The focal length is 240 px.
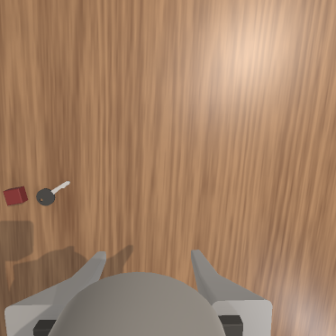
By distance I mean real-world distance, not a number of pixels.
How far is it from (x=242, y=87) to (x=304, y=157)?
0.390 ft

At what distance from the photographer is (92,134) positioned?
0.286 m

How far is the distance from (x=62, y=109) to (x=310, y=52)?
29.9 cm

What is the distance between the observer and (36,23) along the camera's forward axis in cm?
26.3

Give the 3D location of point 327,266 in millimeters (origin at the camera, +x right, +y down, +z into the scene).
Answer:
(221, 136, 332)

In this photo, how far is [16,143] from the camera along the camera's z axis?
11.16 inches

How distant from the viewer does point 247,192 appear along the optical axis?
308mm

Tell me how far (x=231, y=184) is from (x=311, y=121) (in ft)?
0.407

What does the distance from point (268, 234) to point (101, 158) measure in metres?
0.240

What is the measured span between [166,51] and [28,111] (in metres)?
0.175

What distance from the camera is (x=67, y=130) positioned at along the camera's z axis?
0.284m

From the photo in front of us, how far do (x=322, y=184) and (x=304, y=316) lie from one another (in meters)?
0.195

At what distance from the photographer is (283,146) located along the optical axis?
0.986 ft

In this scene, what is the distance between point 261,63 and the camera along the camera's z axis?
28.3 centimetres

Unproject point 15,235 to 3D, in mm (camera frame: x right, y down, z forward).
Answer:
(-193, 86, 302)

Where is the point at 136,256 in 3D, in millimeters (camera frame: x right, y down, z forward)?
(-42, 117, 315)

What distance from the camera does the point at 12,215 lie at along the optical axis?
298 mm

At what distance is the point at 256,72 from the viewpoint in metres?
0.284
